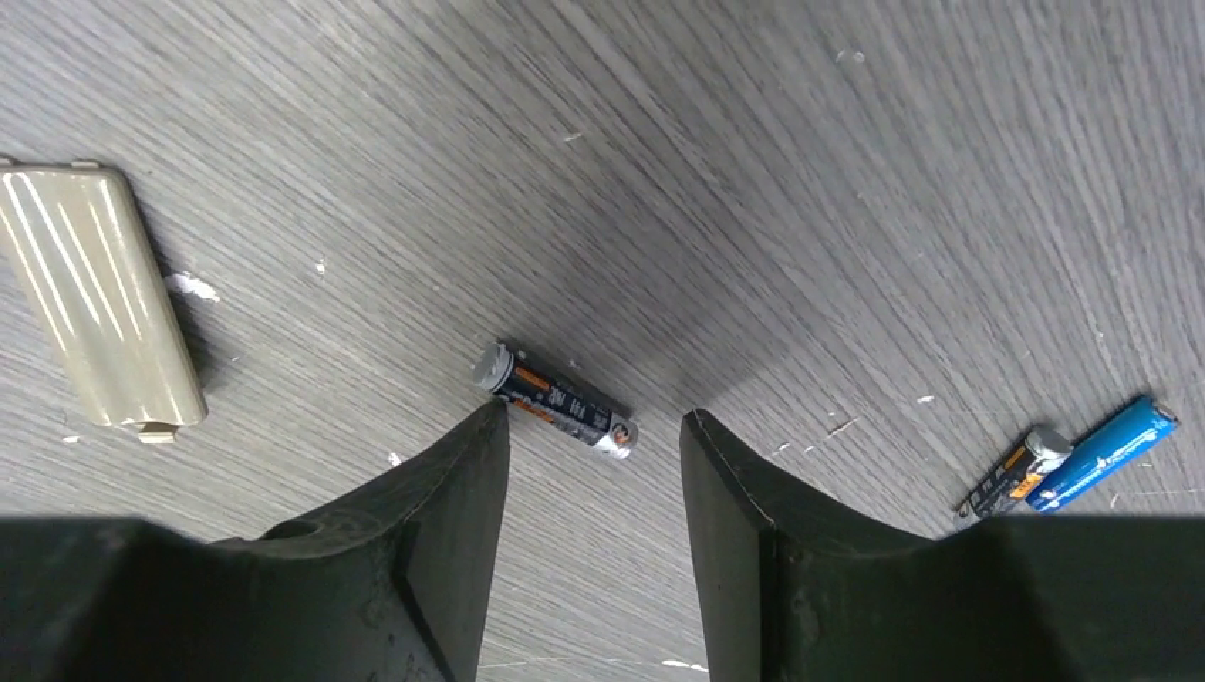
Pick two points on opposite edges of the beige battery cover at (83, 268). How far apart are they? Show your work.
Real size: about 6.0 cm
Endpoints: (45, 164), (147, 442)
Size in pixels = sqrt((147 - 45)^2 + (442 - 164)^2) = 296 px
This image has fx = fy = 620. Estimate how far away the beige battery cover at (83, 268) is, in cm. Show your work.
Distance from the camera = focal length * real size / size in pixels = 620 * 6.0 / 296 = 12.6 cm
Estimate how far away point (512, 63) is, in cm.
9.8
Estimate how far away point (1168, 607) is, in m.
0.032
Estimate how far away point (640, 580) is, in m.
0.209
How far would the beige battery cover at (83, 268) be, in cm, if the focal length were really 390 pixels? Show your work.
Distance from the camera = focal length * real size / size in pixels = 390 * 6.0 / 296 = 7.9 cm
